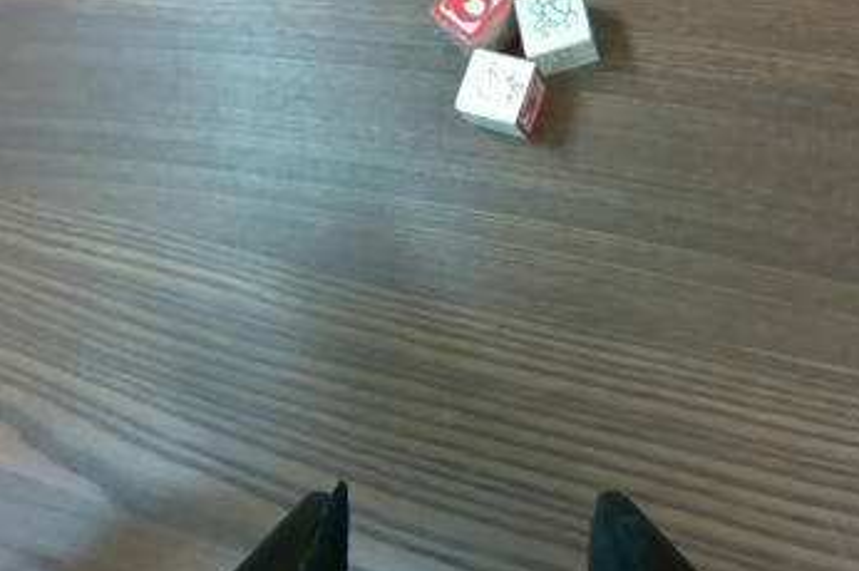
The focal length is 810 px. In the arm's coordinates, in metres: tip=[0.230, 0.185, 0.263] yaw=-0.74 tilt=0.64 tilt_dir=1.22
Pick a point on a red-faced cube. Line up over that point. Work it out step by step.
Red-faced cube: pixel (470, 11)
Spot straight below the gripper: (632, 406)
Error right in the picture ≈ -0.068 m
Error up in the picture ≈ 0.179 m
Picture right, in the arm's axes = (cos(yaw), sin(yaw)) = (cos(-0.74), sin(-0.74)) = (0.738, -0.674)
Picture up, in the arm's axes = (-sin(yaw), cos(yaw)) = (0.674, 0.738)
Move = error right × picture right + error up × picture up = -0.068 × (0.738, -0.674) + 0.179 × (0.674, 0.738) = (0.070, 0.178) m
Target = tip + move = (0.230, 0.185) + (0.070, 0.178) = (0.300, 0.363) m
Distance to move = √(0.070² + 0.178²) = 0.191 m
Lined up to begin with (within 0.02 m)? 0.191 ≥ 0.02, so no
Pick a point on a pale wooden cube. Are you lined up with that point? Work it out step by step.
Pale wooden cube: pixel (554, 13)
Spot straight below the gripper: (632, 406)
Error right in the picture ≈ -0.029 m
Error up in the picture ≈ 0.173 m
Picture right, in the arm's axes = (cos(yaw), sin(yaw)) = (cos(-0.74), sin(-0.74)) = (0.738, -0.674)
Picture up, in the arm's axes = (-sin(yaw), cos(yaw)) = (0.674, 0.738)
Move = error right × picture right + error up × picture up = -0.029 × (0.738, -0.674) + 0.173 × (0.674, 0.738) = (0.095, 0.147) m
Target = tip + move = (0.230, 0.185) + (0.095, 0.147) = (0.325, 0.332) m
Distance to move = √(0.095² + 0.147²) = 0.175 m
Lined up (within 0.02 m)? 0.175 ≥ 0.02, so no
